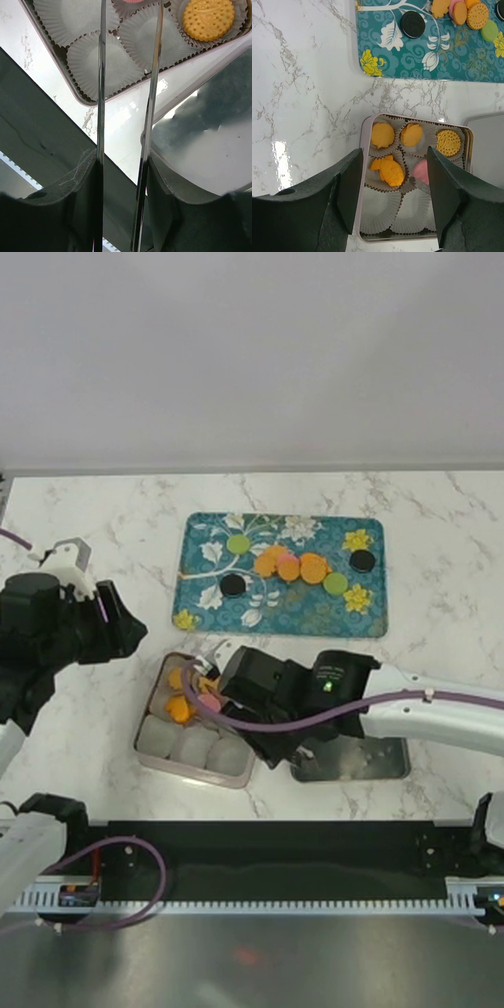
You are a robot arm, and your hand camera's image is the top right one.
Query: how far away is the surface at (313, 189) from the camera in this shot
(in metres)
Result: 0.079 m.
Query: Does the camera see the tin at (410, 156) from a shorter distance than the teal tray at (456, 58)?
Result: Yes.
Query: For this image, is the camera closer to the surface at (397, 91) or not, when compared with the lid at (501, 153)?
Result: Yes.
Query: How far does the surface at (431, 215) lie from the point of view of this shot, in metres?
Result: 0.358 m.
Query: The surface at (372, 226) — depth, in metres?
Result: 0.314 m.
Query: Quick sanity check: the surface at (440, 116) more than 0.3 m out from the camera?
Result: Yes.
